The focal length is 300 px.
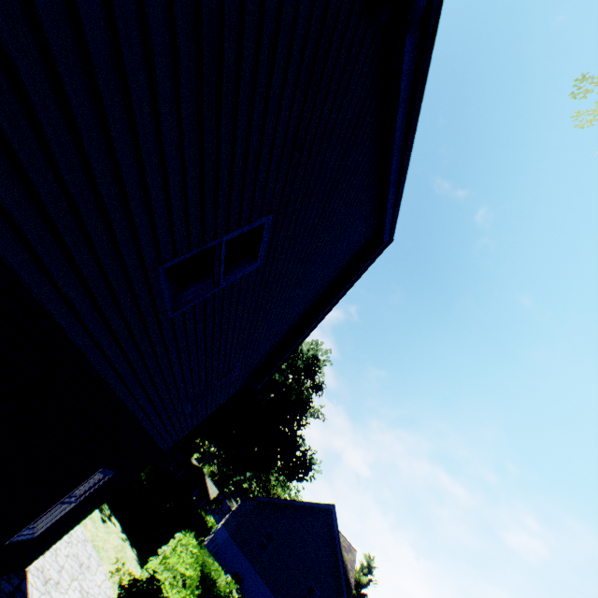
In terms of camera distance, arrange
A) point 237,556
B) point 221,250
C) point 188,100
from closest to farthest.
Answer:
1. point 188,100
2. point 221,250
3. point 237,556

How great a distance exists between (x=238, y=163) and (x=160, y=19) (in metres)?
1.23

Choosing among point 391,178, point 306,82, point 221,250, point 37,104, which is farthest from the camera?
point 391,178

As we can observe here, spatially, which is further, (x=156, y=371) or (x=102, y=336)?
(x=156, y=371)

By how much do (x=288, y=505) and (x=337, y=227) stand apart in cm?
2846

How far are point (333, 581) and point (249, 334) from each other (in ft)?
93.7

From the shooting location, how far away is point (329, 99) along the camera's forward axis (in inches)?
123

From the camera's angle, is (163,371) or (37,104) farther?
(163,371)

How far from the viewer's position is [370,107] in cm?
381

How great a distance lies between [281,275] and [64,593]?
32.9 feet

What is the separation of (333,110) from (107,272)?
2.83m

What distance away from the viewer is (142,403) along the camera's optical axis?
5.15 metres

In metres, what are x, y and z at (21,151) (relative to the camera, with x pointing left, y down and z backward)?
(1.48, -0.78, -1.59)

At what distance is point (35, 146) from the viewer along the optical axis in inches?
63.9

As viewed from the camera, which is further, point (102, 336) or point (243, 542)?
point (243, 542)

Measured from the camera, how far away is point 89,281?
252 cm

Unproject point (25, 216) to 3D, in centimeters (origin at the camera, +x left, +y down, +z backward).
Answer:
(167, -50, -183)

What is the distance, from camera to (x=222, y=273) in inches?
158

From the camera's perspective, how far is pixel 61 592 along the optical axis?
7.57 m

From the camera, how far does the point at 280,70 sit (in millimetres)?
2426

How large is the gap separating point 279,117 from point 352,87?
42.9 inches

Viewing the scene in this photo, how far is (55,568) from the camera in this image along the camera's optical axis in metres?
8.03

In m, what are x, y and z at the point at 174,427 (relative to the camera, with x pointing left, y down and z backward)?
(3.25, 3.34, -7.78)
